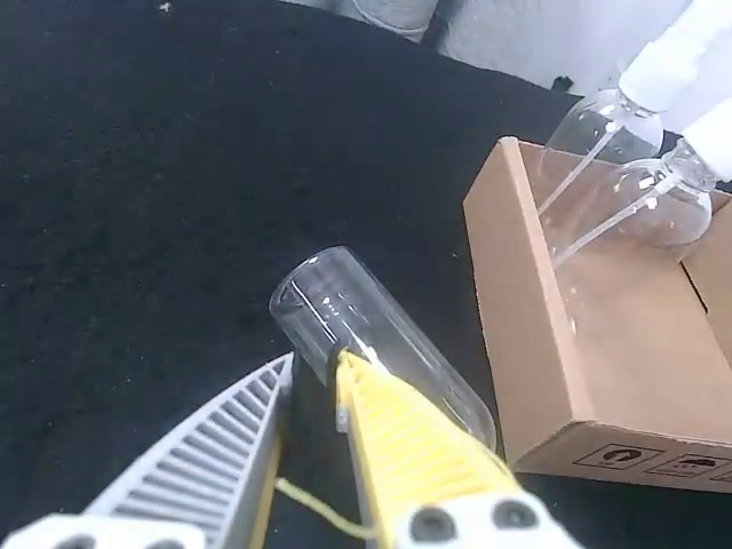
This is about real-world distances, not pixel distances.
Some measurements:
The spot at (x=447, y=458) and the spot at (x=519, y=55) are 0.471 m apart.
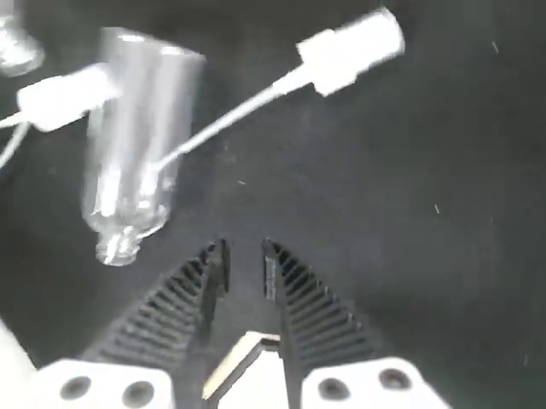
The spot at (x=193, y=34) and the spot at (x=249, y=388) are 0.202 m apart.
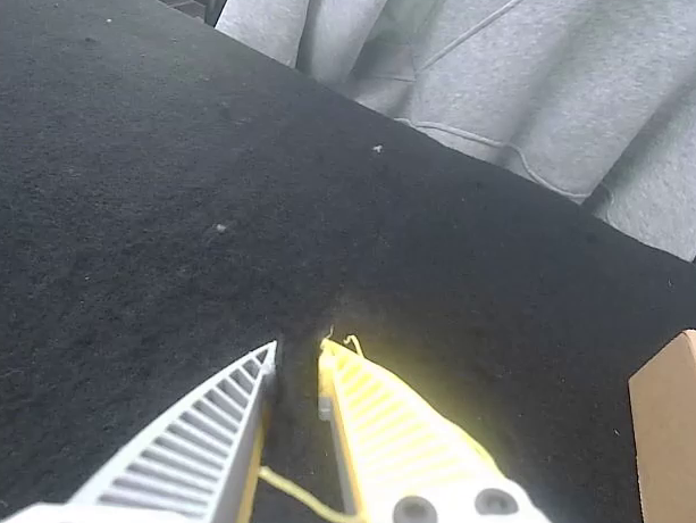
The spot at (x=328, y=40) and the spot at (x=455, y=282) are 0.356 m apart.
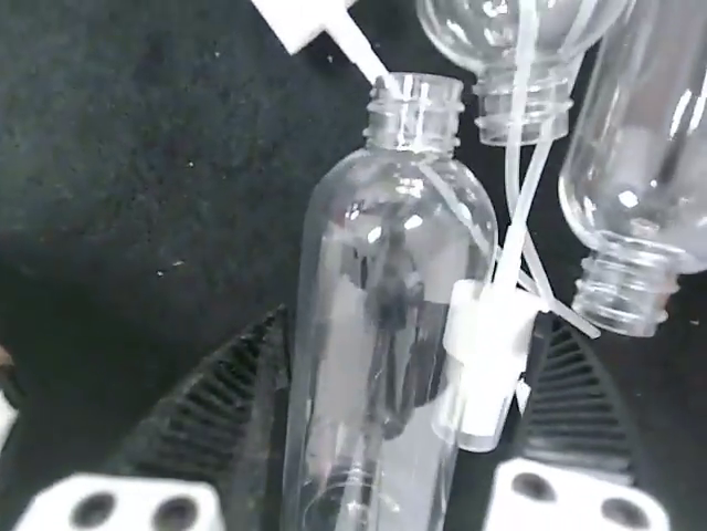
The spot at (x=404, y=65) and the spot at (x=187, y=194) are 0.063 m apart.
